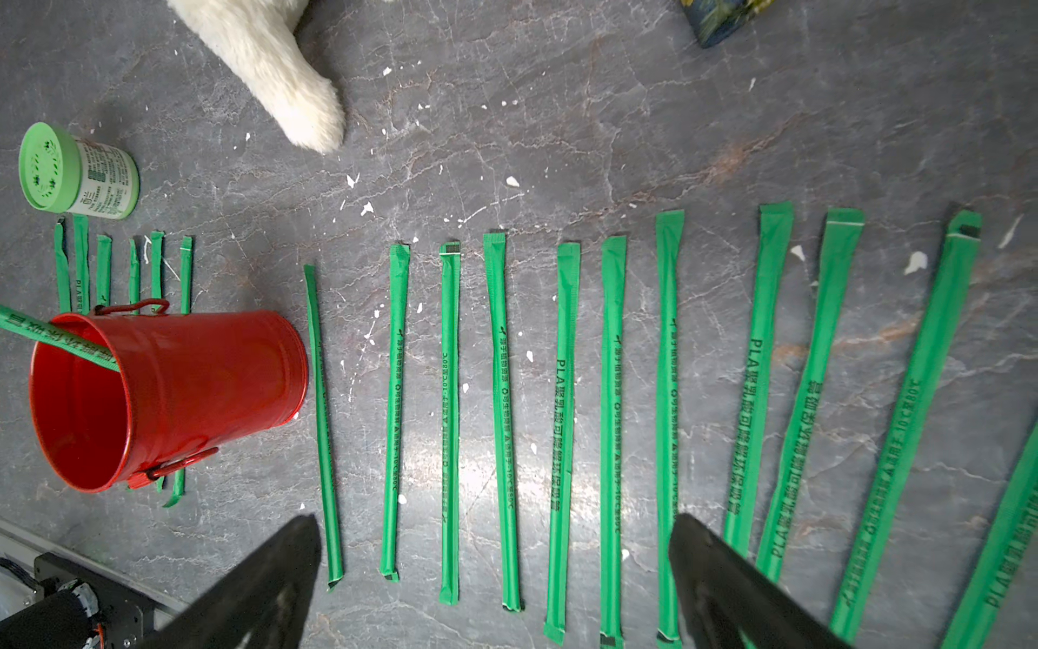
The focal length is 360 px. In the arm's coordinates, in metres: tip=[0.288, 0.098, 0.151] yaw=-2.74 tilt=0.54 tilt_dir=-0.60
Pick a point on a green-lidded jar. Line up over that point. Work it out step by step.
Green-lidded jar: at (77, 174)
Where the gripper would land: (569, 408)
Gap right in the picture ≈ -0.404 m
Gap up in the picture ≈ 0.163 m
Picture right, in the arm's axes = (cos(yaw), sin(yaw)) = (cos(-2.74), sin(-2.74)) = (-0.920, -0.391)
Picture up, in the arm's axes = (-sin(yaw), cos(yaw)) = (0.391, -0.920)
Move = gap right × picture right + gap up × picture up = -0.404 × (-0.920, -0.391) + 0.163 × (0.391, -0.920) = (0.435, 0.008) m
New position = tip + move = (0.288, 0.098) + (0.435, 0.008) = (0.723, 0.106) m
Length of the move = √(0.435² + 0.008²) = 0.435 m
Lined up before moving (within 0.02 m)? 0.435 ≥ 0.02, so no
